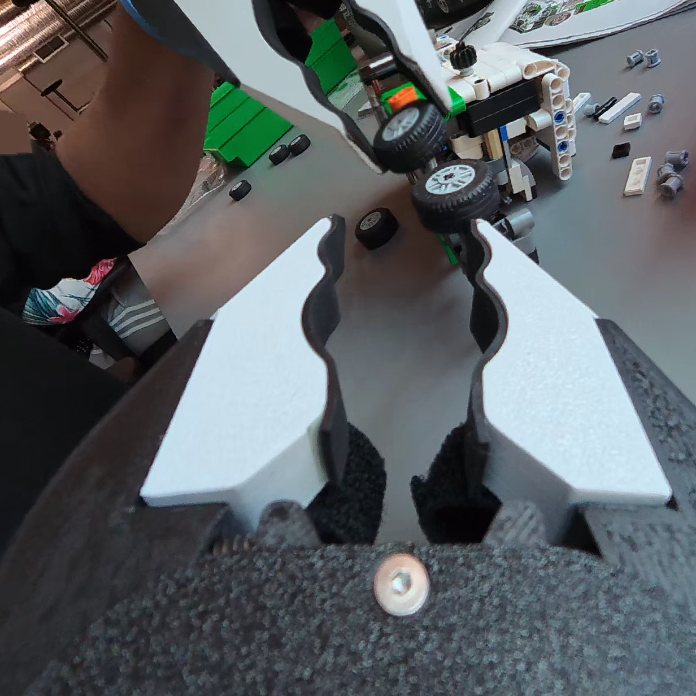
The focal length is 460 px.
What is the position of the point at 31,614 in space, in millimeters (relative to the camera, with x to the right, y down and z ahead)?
(-34, 28, 62)

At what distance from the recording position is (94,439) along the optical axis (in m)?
0.079

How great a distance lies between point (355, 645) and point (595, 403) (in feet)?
0.162

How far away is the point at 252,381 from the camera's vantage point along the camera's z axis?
0.277 ft

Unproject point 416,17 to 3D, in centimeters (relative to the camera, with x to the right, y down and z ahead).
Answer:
(2.6, -12.5, 14.9)

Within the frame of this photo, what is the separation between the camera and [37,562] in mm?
67

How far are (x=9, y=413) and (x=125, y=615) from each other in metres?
0.260

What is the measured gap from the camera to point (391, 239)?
1.011ft

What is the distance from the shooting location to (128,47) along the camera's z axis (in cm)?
27.3

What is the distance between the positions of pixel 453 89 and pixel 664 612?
209 millimetres

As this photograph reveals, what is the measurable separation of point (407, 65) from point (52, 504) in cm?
16.2

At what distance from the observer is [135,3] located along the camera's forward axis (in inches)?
6.57

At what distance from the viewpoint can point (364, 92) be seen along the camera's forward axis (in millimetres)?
590

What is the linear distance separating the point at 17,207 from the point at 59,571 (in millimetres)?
384

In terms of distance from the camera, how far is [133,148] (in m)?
0.333

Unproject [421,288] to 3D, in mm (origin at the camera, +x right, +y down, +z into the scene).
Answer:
(44, -37, 255)

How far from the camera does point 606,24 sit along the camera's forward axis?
28.5 centimetres
